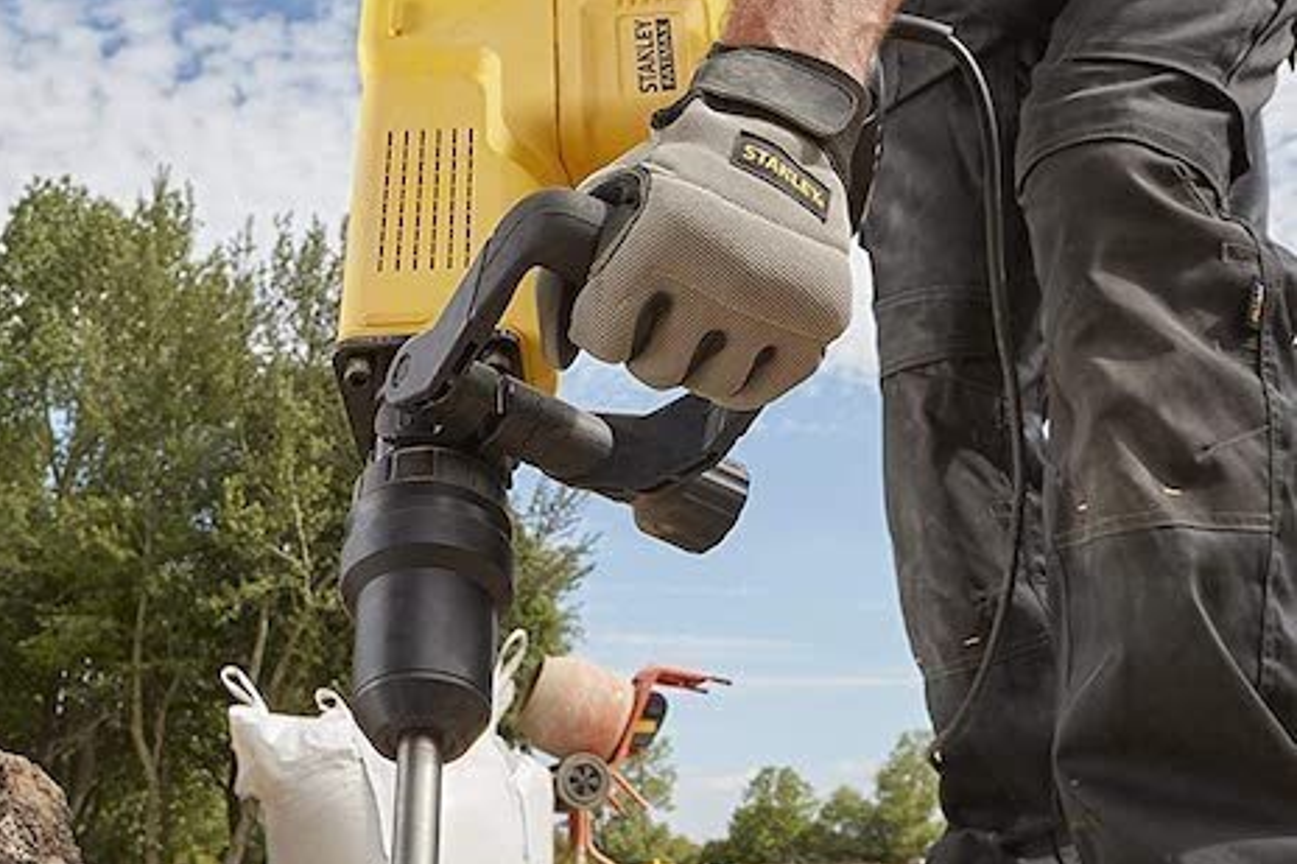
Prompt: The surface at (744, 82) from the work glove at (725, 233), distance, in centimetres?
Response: 9.2 cm

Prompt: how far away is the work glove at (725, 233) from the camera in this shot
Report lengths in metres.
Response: 1.020 m

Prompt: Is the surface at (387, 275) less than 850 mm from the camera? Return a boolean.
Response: False

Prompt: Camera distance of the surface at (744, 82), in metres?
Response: 1.064 m

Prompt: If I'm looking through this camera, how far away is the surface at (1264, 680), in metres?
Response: 1.377 m

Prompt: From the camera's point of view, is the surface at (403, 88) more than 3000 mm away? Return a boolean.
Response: False

